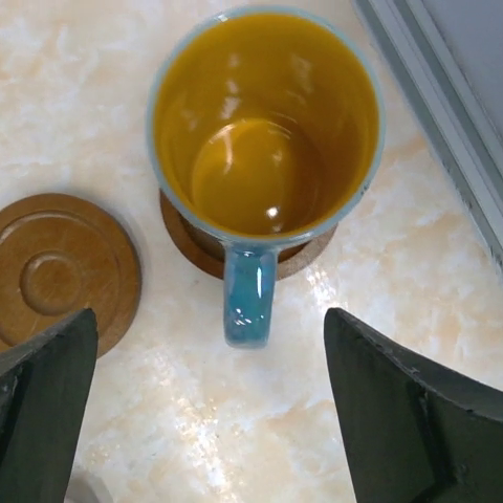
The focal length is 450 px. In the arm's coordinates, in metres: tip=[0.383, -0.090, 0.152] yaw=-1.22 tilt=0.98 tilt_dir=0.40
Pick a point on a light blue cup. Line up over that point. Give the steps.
Light blue cup: at (266, 121)
Spot straight below the gripper: (216, 314)
Offset right in the picture ≈ 0.022 m
Offset up in the picture ≈ 0.109 m
Picture right, in the arm's axes = (cos(yaw), sin(yaw)) = (cos(-1.22), sin(-1.22)) = (0.344, -0.939)
Picture up, in the arm's axes = (-sin(yaw), cos(yaw)) = (0.939, 0.344)
Move = offset right · picture right + offset up · picture up = 0.022 · (0.344, -0.939) + 0.109 · (0.939, 0.344) = (0.110, 0.017) m
Target = tip + move = (0.383, -0.090) + (0.110, 0.017) = (0.493, -0.073) m
Distance to move = √(0.110² + 0.017²) = 0.111 m
Lined up already (within 0.02 m)? 0.111 ≥ 0.02, so no
